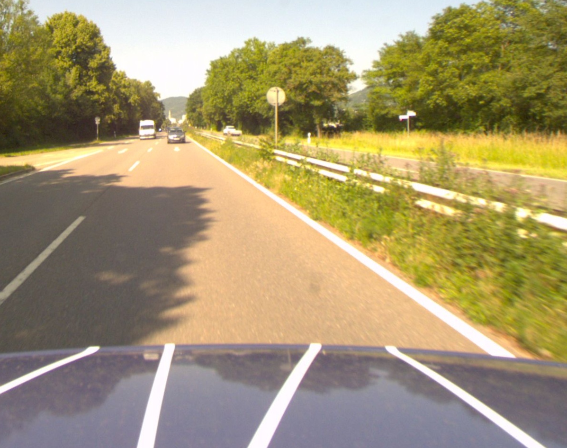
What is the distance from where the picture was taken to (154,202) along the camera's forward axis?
9.07 metres

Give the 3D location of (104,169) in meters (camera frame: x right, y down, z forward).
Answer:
(-7.07, -1.94, 15.92)

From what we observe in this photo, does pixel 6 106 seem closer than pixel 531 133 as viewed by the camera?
Yes

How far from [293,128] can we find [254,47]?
71.9ft

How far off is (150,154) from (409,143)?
1604 centimetres

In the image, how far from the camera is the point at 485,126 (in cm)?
3807

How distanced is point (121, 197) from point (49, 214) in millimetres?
2104

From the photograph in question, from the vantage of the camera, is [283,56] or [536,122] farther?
[283,56]

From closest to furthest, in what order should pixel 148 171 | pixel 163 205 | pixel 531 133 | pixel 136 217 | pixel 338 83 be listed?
pixel 136 217 → pixel 163 205 → pixel 148 171 → pixel 531 133 → pixel 338 83

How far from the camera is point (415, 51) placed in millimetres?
48936

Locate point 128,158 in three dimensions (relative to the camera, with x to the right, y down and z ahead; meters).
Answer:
(-8.14, -3.22, 21.36)

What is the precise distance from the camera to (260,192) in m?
11.2

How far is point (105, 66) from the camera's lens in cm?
4960

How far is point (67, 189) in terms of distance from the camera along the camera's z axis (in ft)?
35.8

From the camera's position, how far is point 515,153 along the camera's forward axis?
20962mm

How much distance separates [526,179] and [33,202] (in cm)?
1546

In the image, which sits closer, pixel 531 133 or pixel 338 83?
pixel 531 133

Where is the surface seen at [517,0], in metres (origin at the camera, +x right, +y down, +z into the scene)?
(17.52, -17.44, 36.27)

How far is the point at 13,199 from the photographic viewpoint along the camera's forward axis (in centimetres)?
941

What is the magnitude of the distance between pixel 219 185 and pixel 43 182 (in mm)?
5828

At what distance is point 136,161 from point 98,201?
1056 cm

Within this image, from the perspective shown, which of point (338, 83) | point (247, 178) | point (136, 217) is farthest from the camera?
point (338, 83)

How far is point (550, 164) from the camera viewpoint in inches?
751
